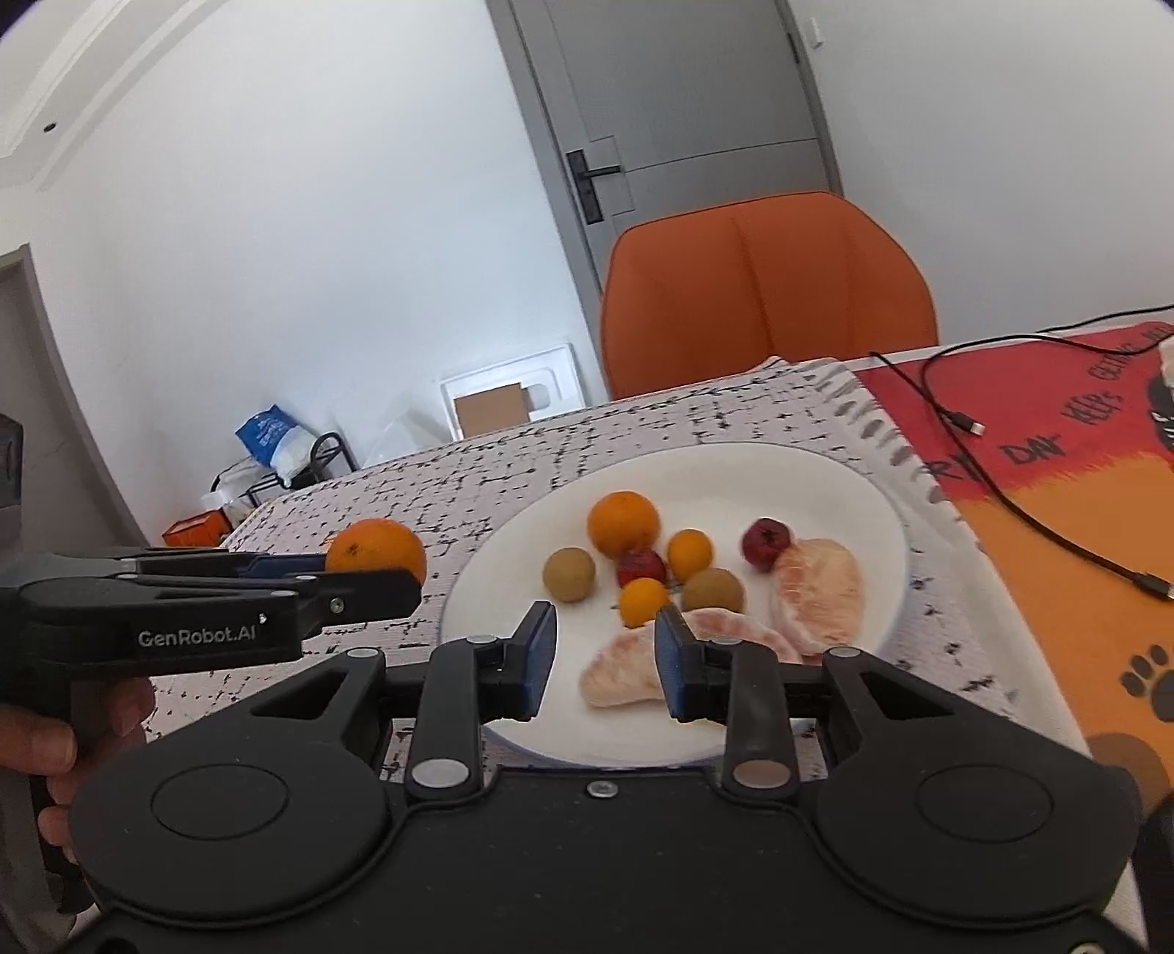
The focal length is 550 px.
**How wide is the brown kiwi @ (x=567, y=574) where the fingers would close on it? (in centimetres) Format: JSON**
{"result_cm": 3}

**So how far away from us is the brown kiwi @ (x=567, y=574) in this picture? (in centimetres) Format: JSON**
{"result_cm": 27}

